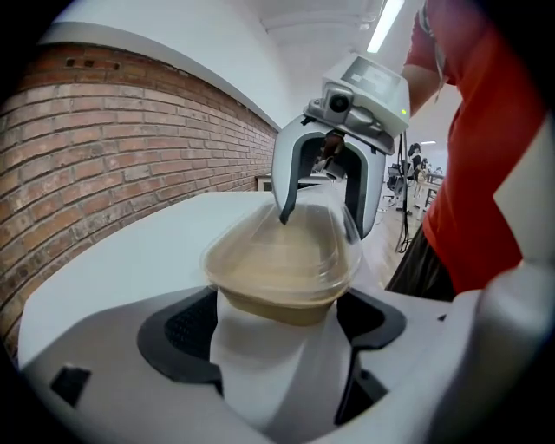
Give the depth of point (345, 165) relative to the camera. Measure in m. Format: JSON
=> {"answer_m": 0.14}
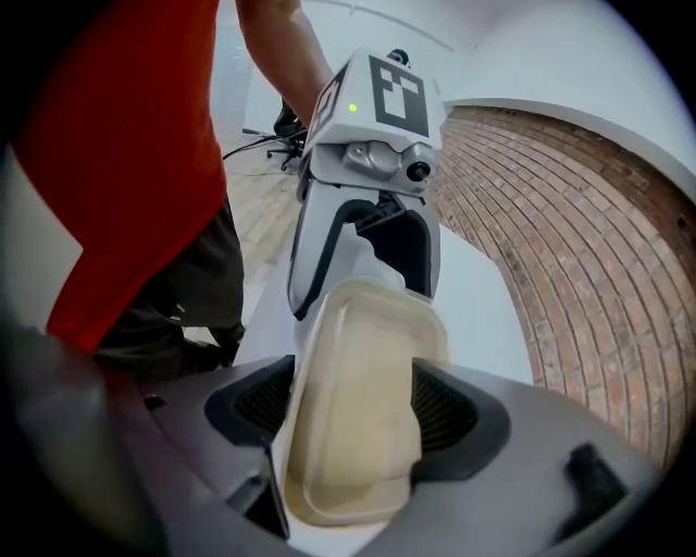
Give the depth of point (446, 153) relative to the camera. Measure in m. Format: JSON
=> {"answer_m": 1.23}
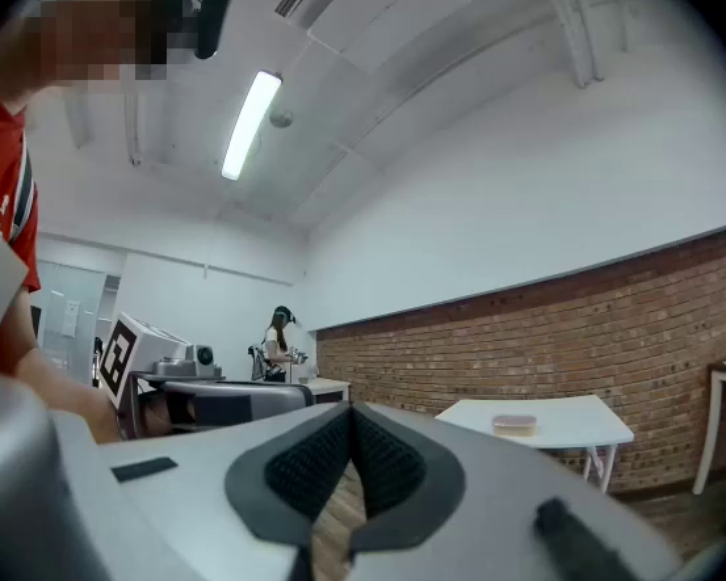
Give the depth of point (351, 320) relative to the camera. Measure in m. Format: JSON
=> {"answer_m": 2.16}
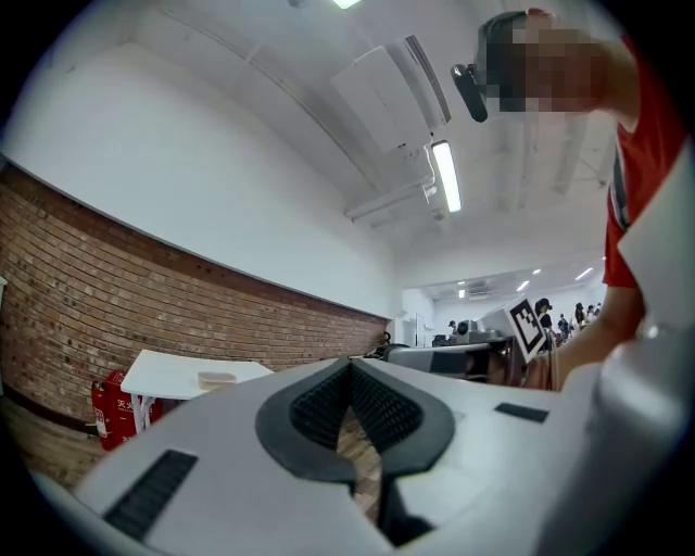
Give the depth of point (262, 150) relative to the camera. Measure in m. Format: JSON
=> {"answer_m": 1.38}
